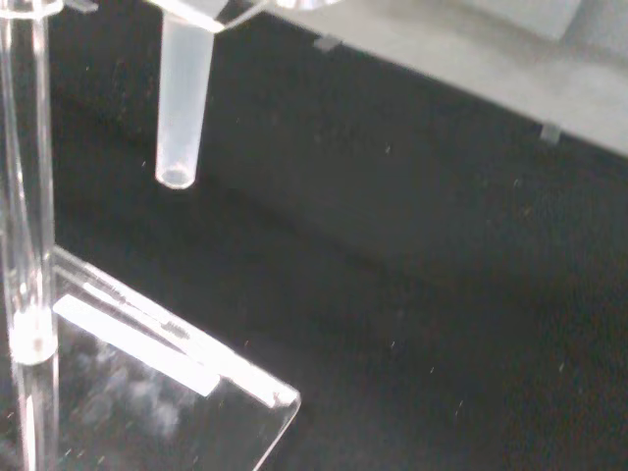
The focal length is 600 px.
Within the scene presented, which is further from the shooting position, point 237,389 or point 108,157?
point 108,157

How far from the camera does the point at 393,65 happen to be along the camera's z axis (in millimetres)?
647

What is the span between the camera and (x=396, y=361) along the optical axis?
0.296 meters

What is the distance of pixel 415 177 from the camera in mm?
458

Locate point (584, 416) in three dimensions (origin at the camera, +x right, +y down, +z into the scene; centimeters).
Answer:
(13.3, 9.0, 30.2)

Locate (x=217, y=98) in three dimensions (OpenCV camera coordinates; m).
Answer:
(-0.078, -0.109, 0.475)

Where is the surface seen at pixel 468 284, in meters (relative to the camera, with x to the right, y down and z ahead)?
(0.092, 0.029, 0.365)

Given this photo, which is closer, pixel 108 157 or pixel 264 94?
pixel 108 157

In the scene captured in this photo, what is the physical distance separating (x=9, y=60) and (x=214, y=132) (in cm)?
27.1

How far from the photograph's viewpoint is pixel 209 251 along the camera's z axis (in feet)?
1.067

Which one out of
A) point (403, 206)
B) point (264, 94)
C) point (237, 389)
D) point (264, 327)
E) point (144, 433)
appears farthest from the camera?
point (264, 94)

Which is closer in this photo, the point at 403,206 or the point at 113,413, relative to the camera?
the point at 113,413

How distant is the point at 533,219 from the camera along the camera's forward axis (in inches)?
17.85

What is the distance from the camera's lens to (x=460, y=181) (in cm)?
47.2

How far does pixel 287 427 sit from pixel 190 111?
15.4cm

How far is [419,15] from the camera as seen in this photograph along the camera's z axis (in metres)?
0.917

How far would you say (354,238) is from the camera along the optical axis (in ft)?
1.217

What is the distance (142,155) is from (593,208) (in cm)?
35.5

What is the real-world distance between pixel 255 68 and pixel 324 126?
10.5cm

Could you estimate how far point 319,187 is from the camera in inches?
16.06

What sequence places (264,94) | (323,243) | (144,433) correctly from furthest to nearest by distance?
(264,94)
(323,243)
(144,433)

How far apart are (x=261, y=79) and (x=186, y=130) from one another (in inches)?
15.62

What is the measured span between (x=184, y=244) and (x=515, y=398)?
187 millimetres
